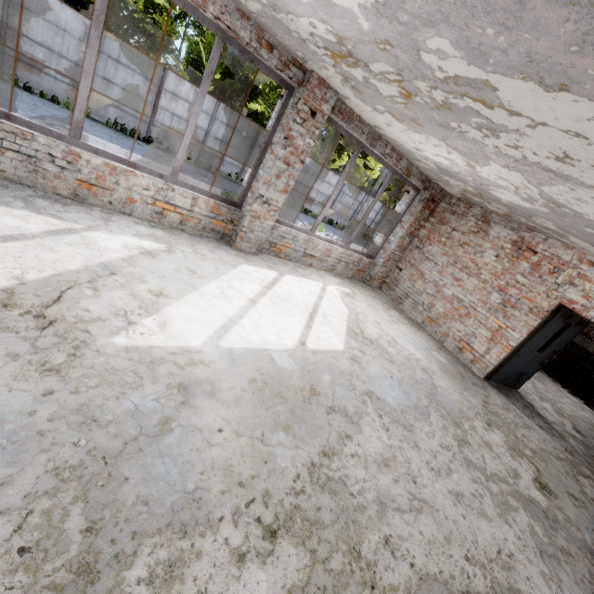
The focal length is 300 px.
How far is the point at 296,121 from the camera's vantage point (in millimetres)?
4891

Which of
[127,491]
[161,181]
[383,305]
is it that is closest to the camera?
[127,491]

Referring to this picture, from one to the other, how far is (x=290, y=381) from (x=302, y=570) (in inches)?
64.0

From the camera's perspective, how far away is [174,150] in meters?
17.4

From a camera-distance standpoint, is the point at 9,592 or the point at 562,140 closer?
the point at 9,592

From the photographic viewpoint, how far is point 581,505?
13.8 ft

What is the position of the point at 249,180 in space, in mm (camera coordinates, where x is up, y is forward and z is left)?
(2128, 5426, 873)

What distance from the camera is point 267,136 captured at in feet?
16.8

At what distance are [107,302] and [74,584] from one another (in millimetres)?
2162

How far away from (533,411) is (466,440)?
3925 millimetres

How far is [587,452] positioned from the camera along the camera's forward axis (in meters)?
6.16

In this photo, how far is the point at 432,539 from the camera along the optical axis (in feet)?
8.11

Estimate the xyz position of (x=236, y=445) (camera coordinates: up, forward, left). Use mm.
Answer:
(-1144, 2295, 470)

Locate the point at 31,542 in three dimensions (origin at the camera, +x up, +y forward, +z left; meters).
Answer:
(-1.13, 1.36, 1.22)

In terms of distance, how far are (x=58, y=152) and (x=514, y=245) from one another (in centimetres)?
850

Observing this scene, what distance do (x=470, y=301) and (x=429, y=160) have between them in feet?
11.5

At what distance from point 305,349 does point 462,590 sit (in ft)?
8.45

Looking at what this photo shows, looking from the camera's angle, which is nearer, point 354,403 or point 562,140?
point 562,140

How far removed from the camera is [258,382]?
9.84ft

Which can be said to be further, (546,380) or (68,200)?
(546,380)

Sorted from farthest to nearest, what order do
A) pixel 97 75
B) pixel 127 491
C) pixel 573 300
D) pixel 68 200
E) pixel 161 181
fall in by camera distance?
pixel 97 75, pixel 573 300, pixel 161 181, pixel 68 200, pixel 127 491

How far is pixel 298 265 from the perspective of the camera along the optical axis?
698 cm

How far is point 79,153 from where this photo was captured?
13.0 ft
